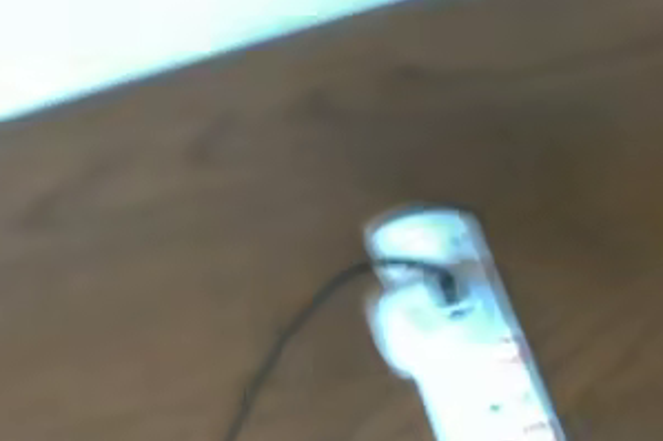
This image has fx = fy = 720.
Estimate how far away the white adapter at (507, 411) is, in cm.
43.3
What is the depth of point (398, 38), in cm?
58.2
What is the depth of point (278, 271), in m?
0.506
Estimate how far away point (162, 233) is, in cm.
53.1
